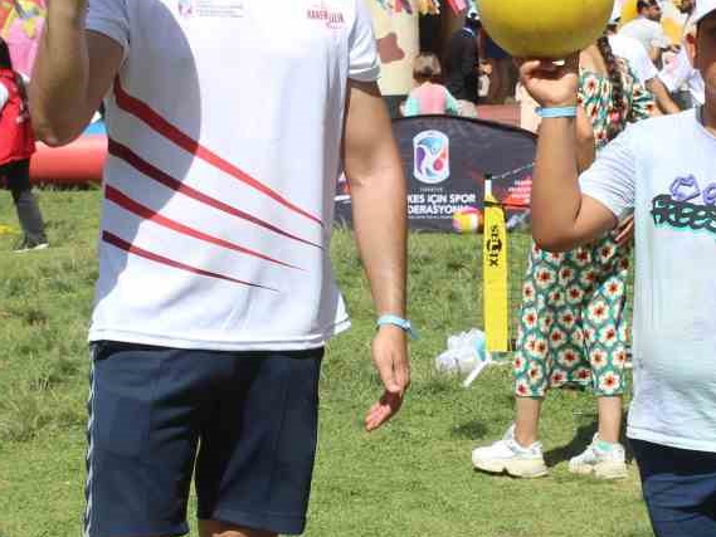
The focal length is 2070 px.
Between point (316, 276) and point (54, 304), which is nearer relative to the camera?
point (316, 276)

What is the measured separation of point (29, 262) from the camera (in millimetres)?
16681

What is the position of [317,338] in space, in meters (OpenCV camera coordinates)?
(-0.09, 0.16, 4.60)

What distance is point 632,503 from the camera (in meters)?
8.17

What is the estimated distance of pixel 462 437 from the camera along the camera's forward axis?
31.9 ft

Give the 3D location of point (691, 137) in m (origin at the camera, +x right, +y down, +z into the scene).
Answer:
(0.70, -0.28, 4.33)

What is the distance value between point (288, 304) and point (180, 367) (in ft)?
0.91

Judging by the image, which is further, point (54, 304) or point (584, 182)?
point (54, 304)

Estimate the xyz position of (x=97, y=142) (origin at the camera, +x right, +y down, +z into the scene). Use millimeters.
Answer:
(-2840, -1376, 23164)

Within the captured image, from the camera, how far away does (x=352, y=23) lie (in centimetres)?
464

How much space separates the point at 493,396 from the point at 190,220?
6232 millimetres

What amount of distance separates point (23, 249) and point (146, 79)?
44.5 ft

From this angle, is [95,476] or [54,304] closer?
[95,476]

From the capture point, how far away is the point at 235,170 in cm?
446

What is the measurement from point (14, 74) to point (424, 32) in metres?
18.0

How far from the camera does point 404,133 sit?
18269 millimetres

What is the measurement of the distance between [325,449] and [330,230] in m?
5.01

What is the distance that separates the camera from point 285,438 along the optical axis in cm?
456

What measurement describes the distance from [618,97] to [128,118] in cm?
438

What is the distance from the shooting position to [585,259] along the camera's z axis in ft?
27.5

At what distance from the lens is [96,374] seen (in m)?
4.52
